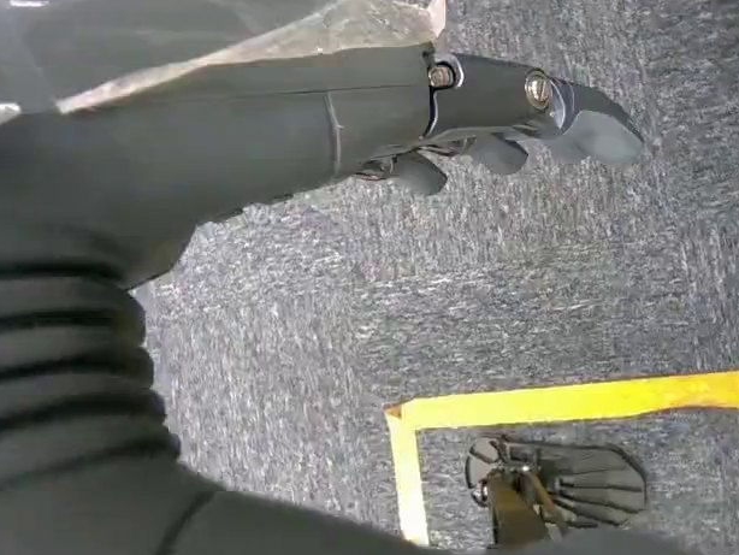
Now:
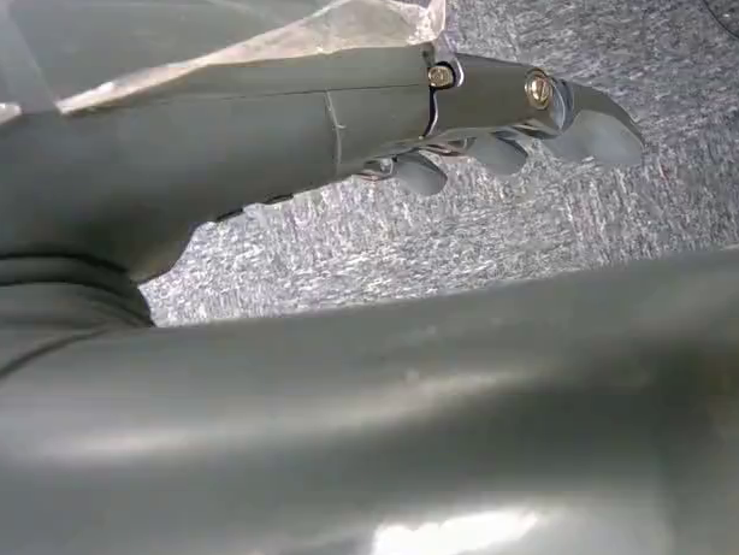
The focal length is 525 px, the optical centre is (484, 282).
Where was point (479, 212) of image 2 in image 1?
[581, 247]
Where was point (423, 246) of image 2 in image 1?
[514, 275]
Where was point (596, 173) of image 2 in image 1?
[720, 221]
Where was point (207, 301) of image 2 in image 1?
[281, 301]
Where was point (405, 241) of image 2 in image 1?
[495, 267]
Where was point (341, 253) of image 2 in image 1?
[425, 271]
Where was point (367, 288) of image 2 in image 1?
[448, 311]
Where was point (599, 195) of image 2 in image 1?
[721, 245]
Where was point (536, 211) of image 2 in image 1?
[645, 253]
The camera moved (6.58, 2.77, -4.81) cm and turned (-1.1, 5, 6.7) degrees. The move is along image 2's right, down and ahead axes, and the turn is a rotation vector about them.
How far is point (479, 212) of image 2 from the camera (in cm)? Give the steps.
Match in image 1: (581, 247)
Lens distortion: small
With the camera's turn undone = (581, 247) rotated by (1.1, -5, -6.7) degrees = (529, 229)
Shift in x = 529 - 479 = 50 px
Pixels from centre = 529 - 484 = 45 px
Depth = (focal length · move right - pixels from centre · move ahead) / shift = (525 · 6.58 - 45 · (-4.81)) / 50 = (3454.5 - (-216.45)) / 50 = 3670.95 / 50 = 73.4 cm
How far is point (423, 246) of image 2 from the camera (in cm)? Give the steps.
Match in image 1: (514, 275)
Lens distortion: small
With the camera's turn undone = (514, 275) rotated by (1.1, -5, -6.7) degrees = (467, 264)
Shift in x = 467 - 423 = 44 px
Pixels from centre = 467 - 484 = -17 px
Depth = (focal length · move right - pixels from centre · move ahead) / shift = (525 · 6.58 - (-17) · (-4.81)) / 44 = (3454.5 - 81.77) / 44 = 3372.73 / 44 = 76.7 cm
